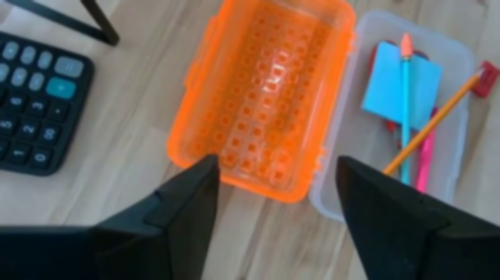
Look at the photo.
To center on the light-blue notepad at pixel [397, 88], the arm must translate right.
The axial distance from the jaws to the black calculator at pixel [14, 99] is 0.156 meters.
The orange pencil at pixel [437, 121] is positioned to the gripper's right.
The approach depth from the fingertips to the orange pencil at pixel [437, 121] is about 0.183 meters.
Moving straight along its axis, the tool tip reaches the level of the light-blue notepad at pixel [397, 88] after 0.203 meters.
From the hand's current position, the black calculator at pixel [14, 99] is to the left.
